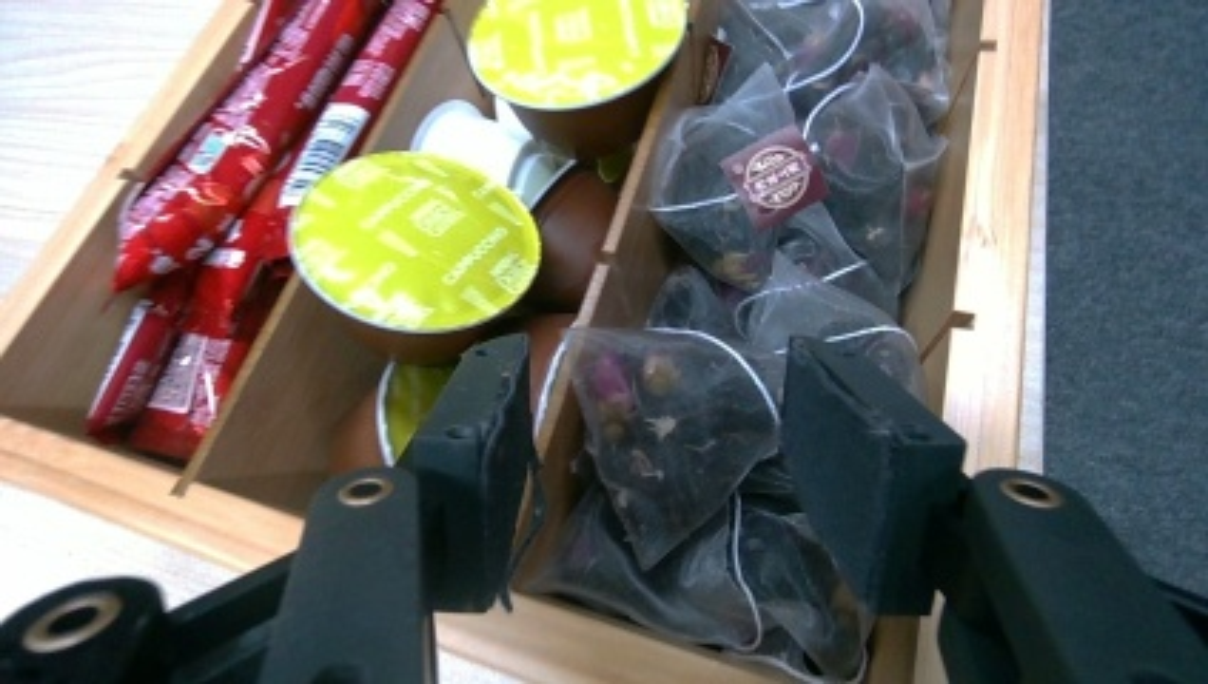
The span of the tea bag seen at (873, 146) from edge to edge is 32 millimetres.
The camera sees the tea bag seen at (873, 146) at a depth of 143 millimetres.
